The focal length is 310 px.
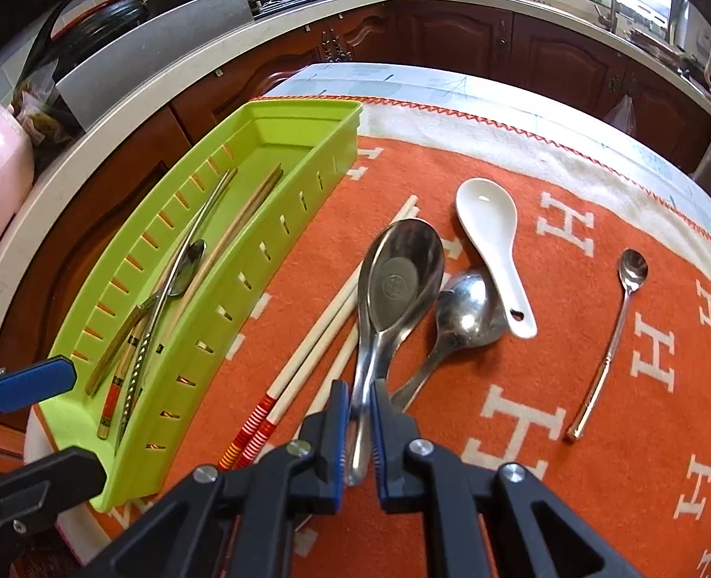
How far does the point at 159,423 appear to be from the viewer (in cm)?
11.4

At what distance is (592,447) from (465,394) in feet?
0.264

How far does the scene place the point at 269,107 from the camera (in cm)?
22.3

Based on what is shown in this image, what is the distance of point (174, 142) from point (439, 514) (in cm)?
46.3

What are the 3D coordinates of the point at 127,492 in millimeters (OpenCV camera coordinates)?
(-116, 99, 92)

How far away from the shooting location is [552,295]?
0.148m

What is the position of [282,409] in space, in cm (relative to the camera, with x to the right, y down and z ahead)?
(-3.5, 5.8, 13.5)

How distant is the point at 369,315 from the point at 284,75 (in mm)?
538

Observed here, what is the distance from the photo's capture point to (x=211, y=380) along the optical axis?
14.9 cm

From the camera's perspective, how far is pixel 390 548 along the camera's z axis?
0.098m

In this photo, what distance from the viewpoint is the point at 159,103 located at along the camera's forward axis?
10.31 inches

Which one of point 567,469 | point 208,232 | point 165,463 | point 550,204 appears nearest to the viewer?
point 567,469

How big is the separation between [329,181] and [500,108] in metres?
0.224

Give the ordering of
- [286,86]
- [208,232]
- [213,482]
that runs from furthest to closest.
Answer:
[286,86] → [208,232] → [213,482]

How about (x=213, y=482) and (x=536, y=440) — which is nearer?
(x=213, y=482)

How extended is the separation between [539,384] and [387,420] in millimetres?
89

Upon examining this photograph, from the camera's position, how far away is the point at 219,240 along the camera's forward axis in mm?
191

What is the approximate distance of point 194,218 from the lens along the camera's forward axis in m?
0.218

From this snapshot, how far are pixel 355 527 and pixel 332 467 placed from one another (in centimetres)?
6.9

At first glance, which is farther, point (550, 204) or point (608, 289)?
point (550, 204)

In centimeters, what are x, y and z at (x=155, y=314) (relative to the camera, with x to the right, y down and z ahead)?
(-13.0, 1.5, 16.5)

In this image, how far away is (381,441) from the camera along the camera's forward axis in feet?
0.266

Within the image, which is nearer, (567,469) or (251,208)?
(567,469)
